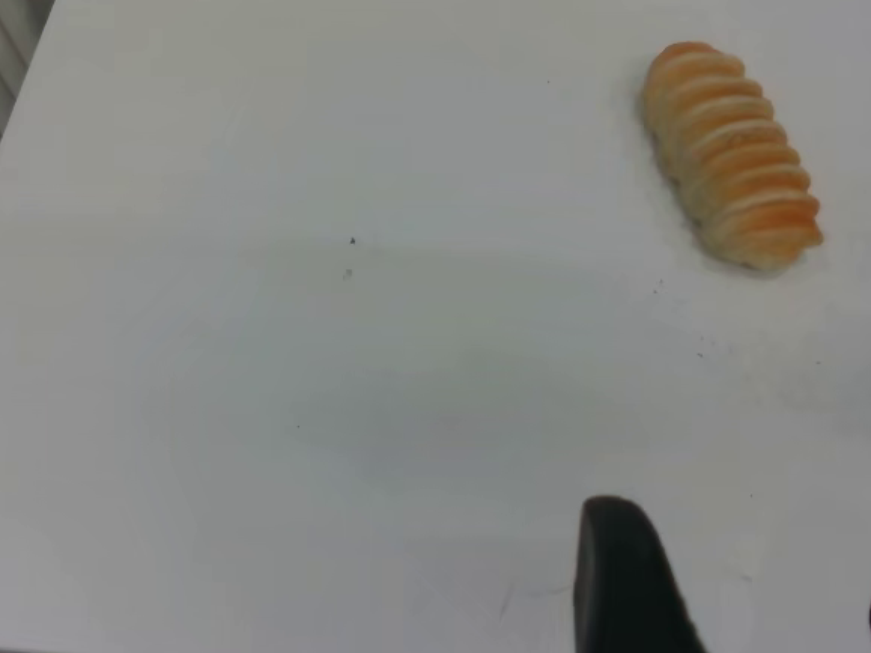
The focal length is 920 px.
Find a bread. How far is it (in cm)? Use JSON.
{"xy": [731, 164], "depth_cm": 48.7}
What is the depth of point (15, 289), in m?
0.488
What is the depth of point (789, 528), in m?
0.432
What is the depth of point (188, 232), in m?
0.506
